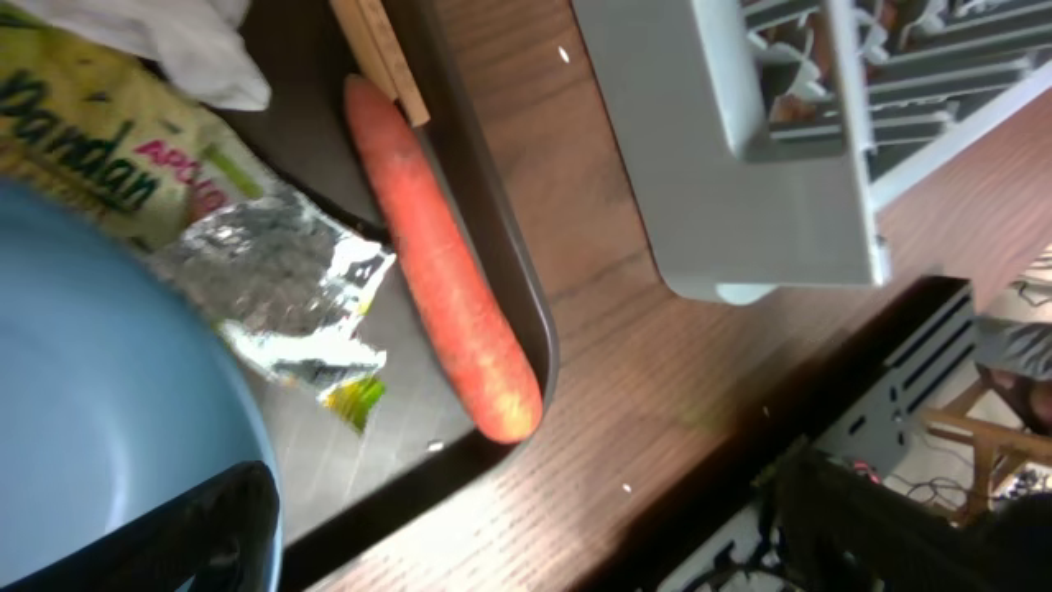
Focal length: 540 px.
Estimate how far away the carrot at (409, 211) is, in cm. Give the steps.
Actual span ≈ 13.3 cm
Opposite edges: (345, 84), (522, 437)
Span in the image = √((522 - 345)² + (437 - 84)²) = 395 px
Distance from the camera = focal length · actual span / span in the image = 540 · 13.3 / 395 = 18.2 cm
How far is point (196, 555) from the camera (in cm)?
7.3
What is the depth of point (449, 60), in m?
0.179
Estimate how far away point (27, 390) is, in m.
0.150
